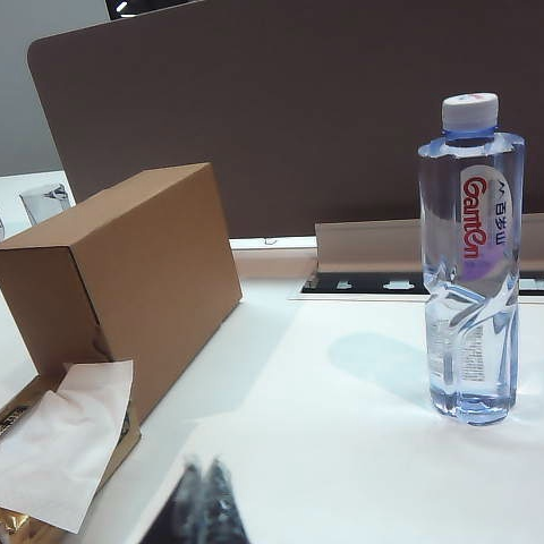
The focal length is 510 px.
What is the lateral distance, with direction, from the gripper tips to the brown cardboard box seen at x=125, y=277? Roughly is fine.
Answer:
Lining my fingers up with the brown cardboard box seen at x=125, y=277 takes a sideways move of 11 centimeters left.
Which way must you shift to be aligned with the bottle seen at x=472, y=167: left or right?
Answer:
Relative to my fingers, the bottle is on my right.
